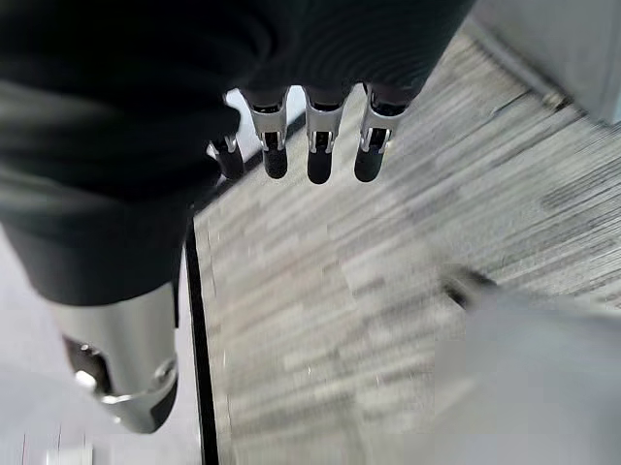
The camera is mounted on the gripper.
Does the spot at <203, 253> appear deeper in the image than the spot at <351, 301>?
yep

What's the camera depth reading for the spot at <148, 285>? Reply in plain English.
Somewhere near 0.070 m.

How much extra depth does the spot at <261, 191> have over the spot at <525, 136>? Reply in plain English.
0.444 m more distance.

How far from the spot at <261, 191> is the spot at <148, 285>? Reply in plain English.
Looks like 0.979 m.

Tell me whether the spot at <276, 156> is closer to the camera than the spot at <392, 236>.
yep

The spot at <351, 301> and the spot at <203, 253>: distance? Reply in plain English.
roughly 0.640 m

